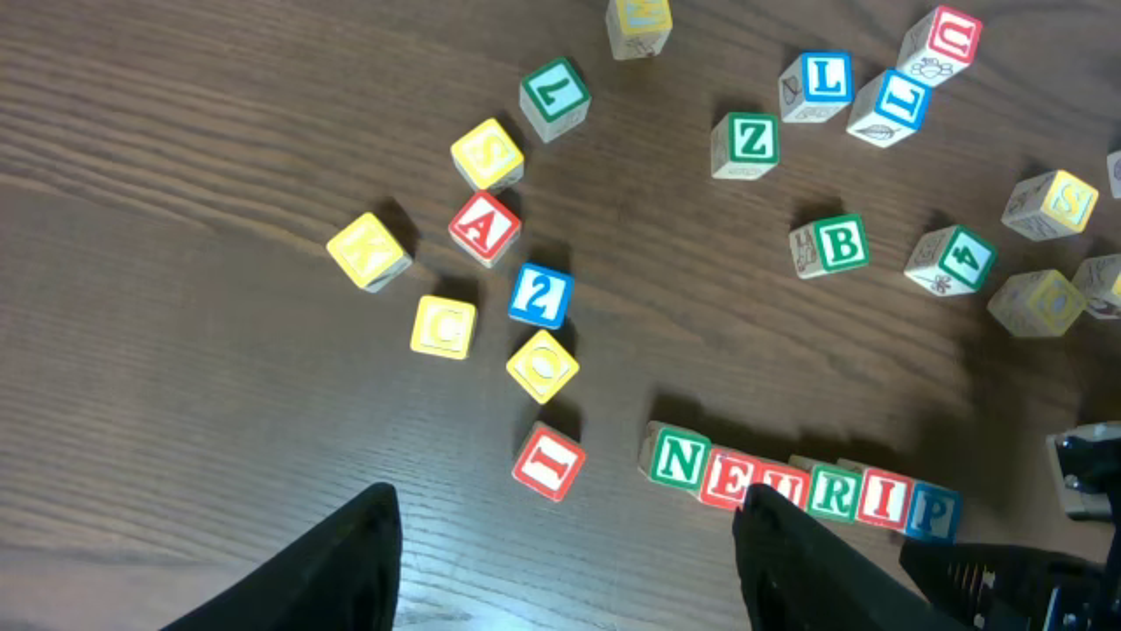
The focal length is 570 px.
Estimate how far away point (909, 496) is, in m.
0.32
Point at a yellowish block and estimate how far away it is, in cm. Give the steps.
Location: (487, 156)
Endpoints: (470, 133), (506, 185)
Span in pixels = √((506 - 470)² + (185 - 133)²) = 63 px
Real span ≈ 3.4 cm
Depth = focal length · real span / span in pixels = 570 · 3.4 / 63 = 30.8 cm
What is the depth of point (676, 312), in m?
0.35
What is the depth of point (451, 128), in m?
0.34
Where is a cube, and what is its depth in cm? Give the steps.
Location: (951, 262)
Endpoints: (934, 293), (968, 230)
Span in pixels = √((968 - 934)² + (293 - 230)²) = 72 px
Real span ≈ 4.2 cm
Depth = focal length · real span / span in pixels = 570 · 4.2 / 72 = 33.2 cm
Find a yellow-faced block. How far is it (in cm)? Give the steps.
Location: (543, 367)
Endpoints: (523, 347), (562, 387)
Span in pixels = √((562 - 523)² + (387 - 347)²) = 56 px
Real span ≈ 3.0 cm
Depth = focal length · real span / span in pixels = 570 · 3.0 / 56 = 30.5 cm
